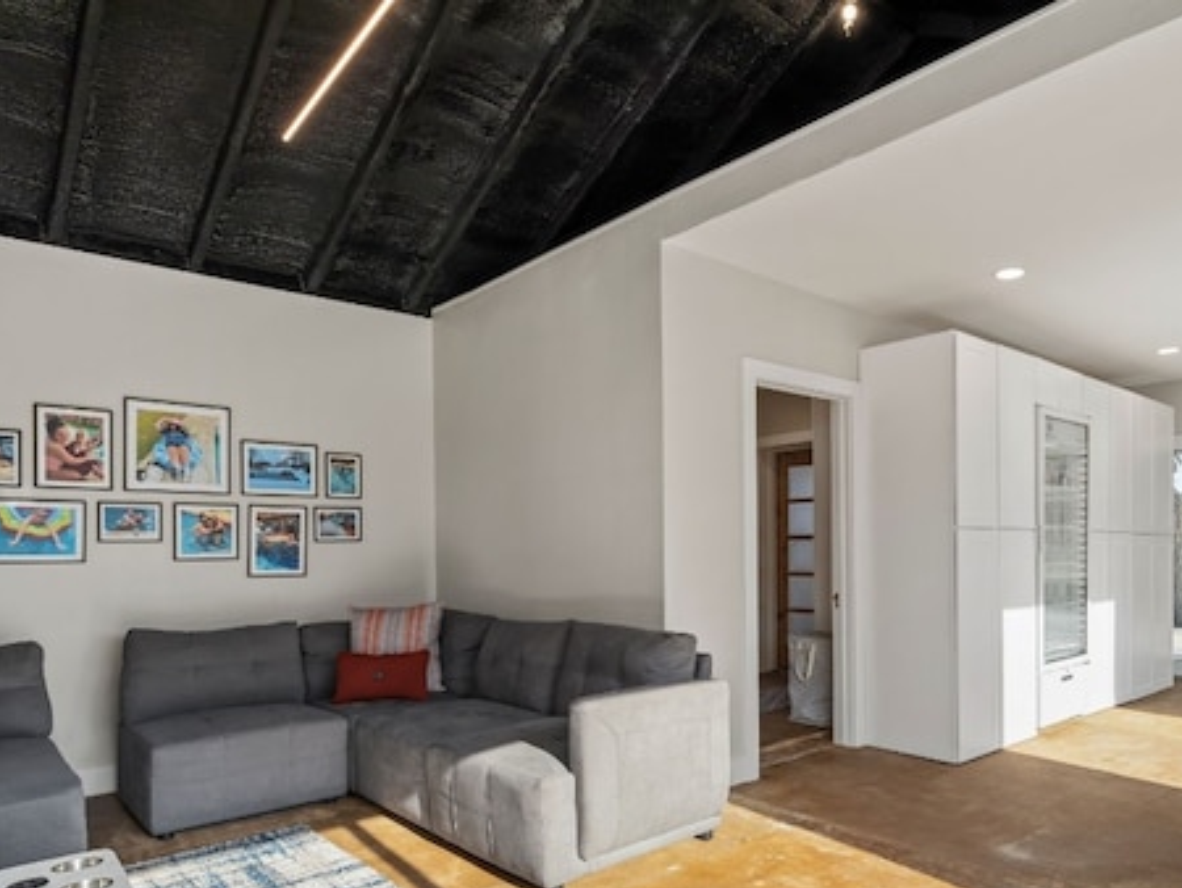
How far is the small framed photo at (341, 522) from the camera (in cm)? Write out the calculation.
Edge pixels: (313, 524), (363, 524)
True size ≈ 31.4 cm
Apparent size = 363 − 313 = 50 px
Focal length ≈ 840 px
Depth = focal length × true size ÷ apparent size = 840 × 31.4 ÷ 50 = 527.5 cm
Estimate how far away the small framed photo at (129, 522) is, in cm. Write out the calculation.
Edge pixels: (96, 522), (162, 522)
True size ≈ 35.0 cm
Apparent size = 162 − 96 = 66 px
Depth = focal length × true size ÷ apparent size = 840 × 35.0 ÷ 66 = 445.5 cm
